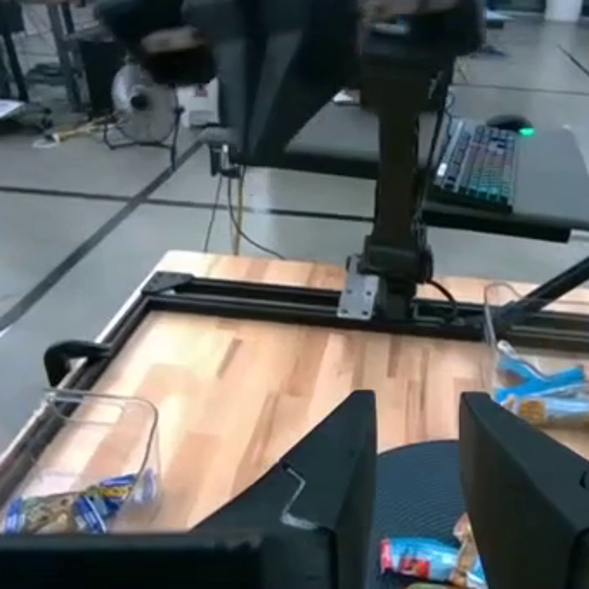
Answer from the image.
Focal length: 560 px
Depth aside, aligning with the mat bars @ (425, 563) needs a move of 0.040 m to the right and 0.318 m down.
Along the camera's viewing axis, the mat bars @ (425, 563) is 0.494 m out.
